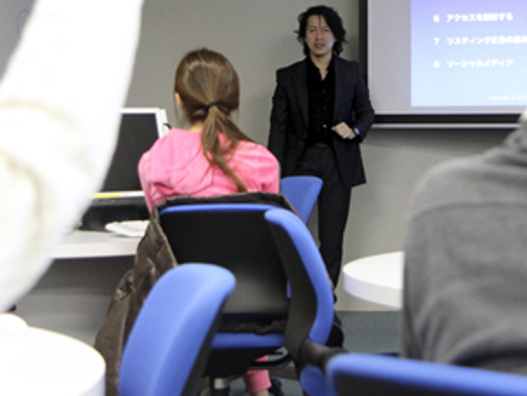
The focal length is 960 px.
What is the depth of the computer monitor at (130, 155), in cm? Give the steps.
Opposite edges: (147, 108), (122, 197)
Actual span ≈ 34.1 cm
Apparent span = sqrt((147 - 122)^2 + (197 - 108)^2) = 92 px
Distance = focal length * actual span / apparent span = 960 * 34.1 / 92 = 355.8 cm
